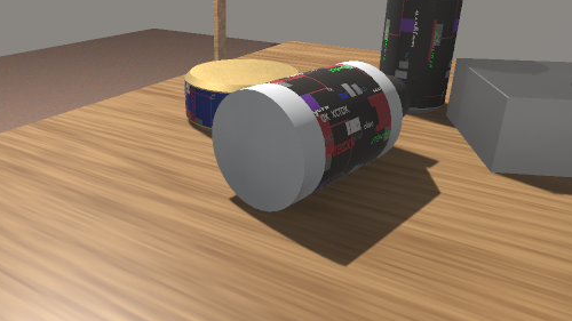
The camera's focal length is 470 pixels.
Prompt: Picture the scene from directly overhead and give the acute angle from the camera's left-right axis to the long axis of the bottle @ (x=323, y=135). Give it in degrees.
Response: Approximately 50 deg.

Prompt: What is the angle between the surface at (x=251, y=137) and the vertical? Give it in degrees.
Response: Approximately 0 deg.

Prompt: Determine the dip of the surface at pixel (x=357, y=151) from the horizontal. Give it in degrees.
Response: Approximately 83 deg.

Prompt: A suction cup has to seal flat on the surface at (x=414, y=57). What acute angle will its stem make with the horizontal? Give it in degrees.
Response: Approximately 0 deg.

